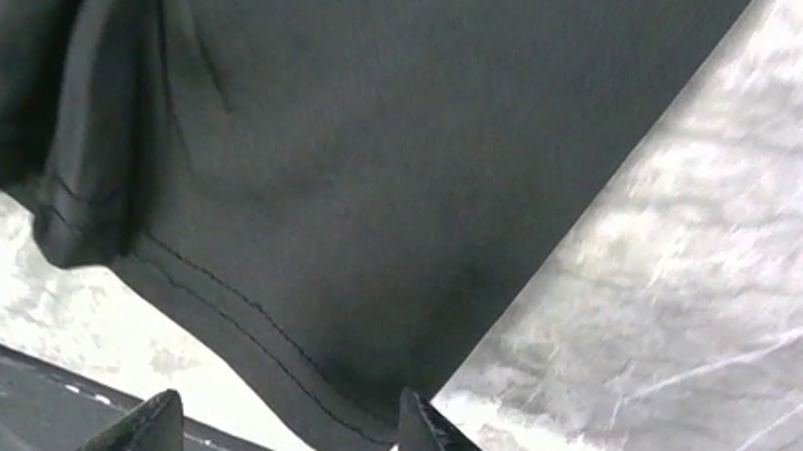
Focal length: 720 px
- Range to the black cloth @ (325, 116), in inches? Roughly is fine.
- around 6 in
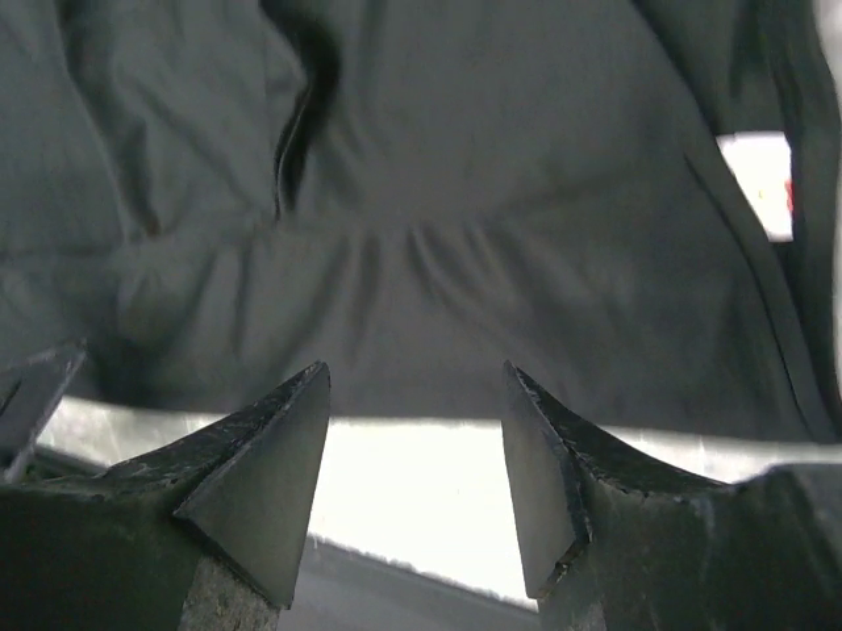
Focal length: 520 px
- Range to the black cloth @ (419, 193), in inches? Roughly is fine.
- around 9 in
